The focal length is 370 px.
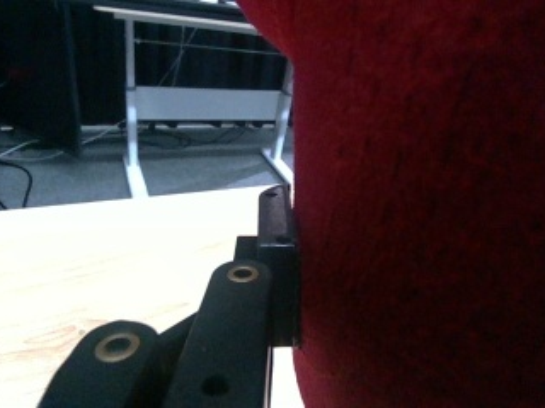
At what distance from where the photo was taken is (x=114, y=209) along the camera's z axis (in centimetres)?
45.5

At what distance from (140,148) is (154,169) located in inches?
9.06

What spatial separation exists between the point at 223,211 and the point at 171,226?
0.077m

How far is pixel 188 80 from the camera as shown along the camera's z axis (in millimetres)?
1856

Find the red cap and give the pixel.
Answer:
[460,204]

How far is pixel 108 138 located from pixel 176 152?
0.386 meters

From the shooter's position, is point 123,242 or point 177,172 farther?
point 177,172

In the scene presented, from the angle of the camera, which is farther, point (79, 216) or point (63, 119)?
point (63, 119)

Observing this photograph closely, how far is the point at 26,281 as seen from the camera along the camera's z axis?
340 millimetres

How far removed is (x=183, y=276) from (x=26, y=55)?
150.6 centimetres

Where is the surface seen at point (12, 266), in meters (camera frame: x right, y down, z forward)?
(-0.250, 0.060, 0.351)

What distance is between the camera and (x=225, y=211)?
1.625 ft

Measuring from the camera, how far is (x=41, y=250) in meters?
0.375

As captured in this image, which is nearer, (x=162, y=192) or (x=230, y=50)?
(x=162, y=192)

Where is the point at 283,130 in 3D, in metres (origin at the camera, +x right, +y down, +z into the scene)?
(0.056, -0.378, 1.889)

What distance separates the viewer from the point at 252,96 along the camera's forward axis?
1763 mm

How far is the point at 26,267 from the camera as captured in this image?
0.353m

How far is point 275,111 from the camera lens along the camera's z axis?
1866mm
